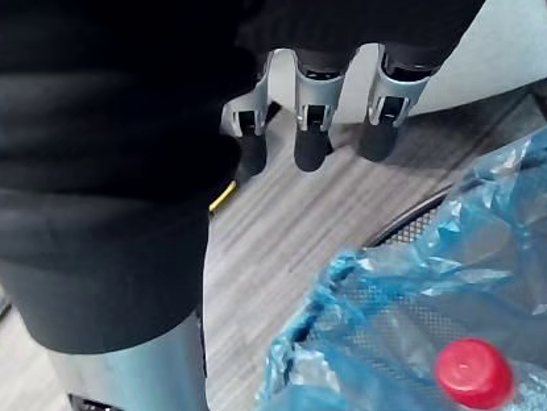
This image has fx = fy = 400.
- I want to know how far the surface at (88, 112) is from the camera. Roughly is fine.
- about 5 cm
- Camera distance of the surface at (273, 7)? Roughly is fine.
- about 6 cm
- what is distance of the surface at (154, 266) to the camera
Roughly is fine.
- about 6 cm
- Is it more than 9 cm from the camera to the surface at (394, 128)? Reply YES or NO.
- YES
